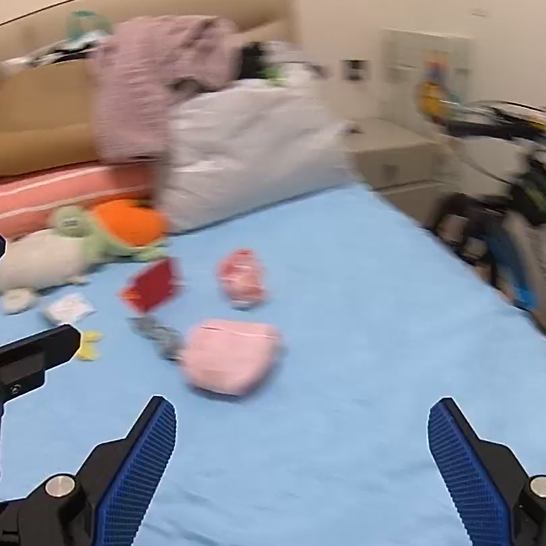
Prompt: From the camera's view, a person staring at the crumpled pink packet seen at (243, 275) hears 'look at the red wrapper'. Which way do they turn, right or left? Format: JSON
Response: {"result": "left"}

Prompt: If the red wrapper should be pushed away from the crumpled pink packet seen at (243, 275), do the fingers go on its left or right side in the camera image? Format: JSON
Response: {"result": "right"}

